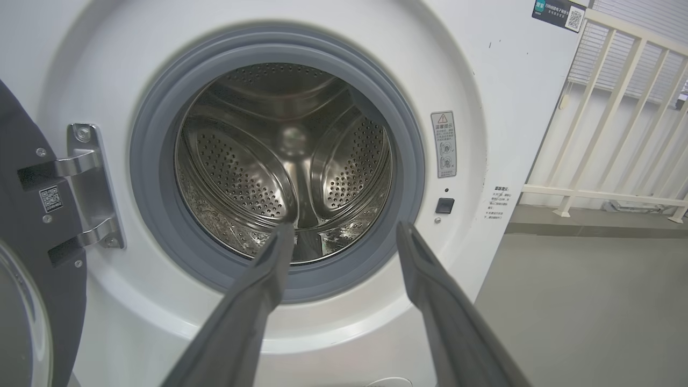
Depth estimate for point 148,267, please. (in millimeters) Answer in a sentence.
Point 148,267 sits 321 mm from the camera.
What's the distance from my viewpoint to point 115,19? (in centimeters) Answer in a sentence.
Measured from the camera, point 115,19 is 21 cm away.
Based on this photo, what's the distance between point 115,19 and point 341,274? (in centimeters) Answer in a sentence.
Measured in 3D, the distance from point 115,19 to point 341,274 is 36 cm.
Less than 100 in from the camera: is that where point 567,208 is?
yes
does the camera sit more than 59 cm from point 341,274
no
